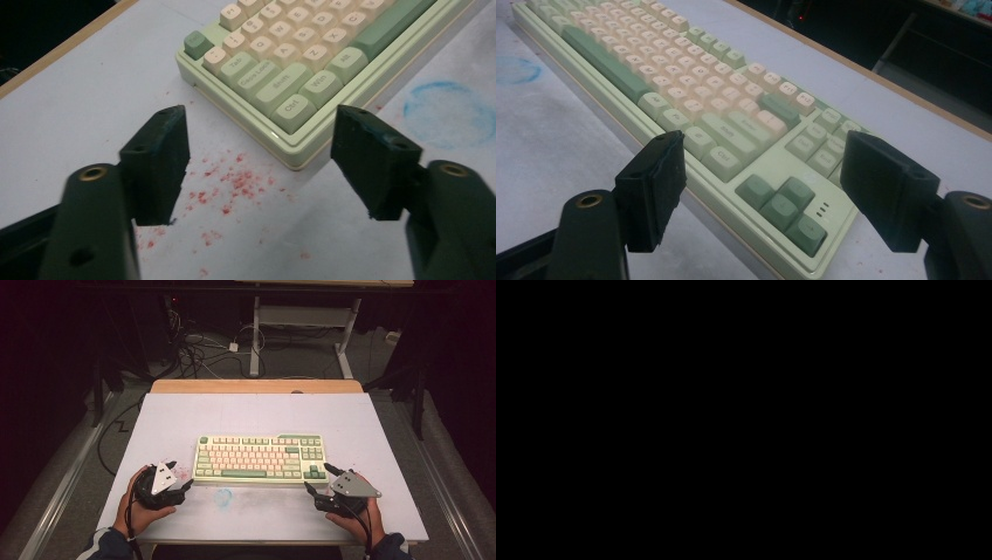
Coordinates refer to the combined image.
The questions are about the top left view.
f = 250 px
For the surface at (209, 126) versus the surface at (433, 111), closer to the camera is the surface at (433, 111).
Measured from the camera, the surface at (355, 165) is 9.3 centimeters away.
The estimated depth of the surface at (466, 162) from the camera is 13.3 centimeters.
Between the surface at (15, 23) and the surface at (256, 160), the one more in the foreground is the surface at (256, 160).
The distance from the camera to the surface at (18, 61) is 137.2 centimeters.
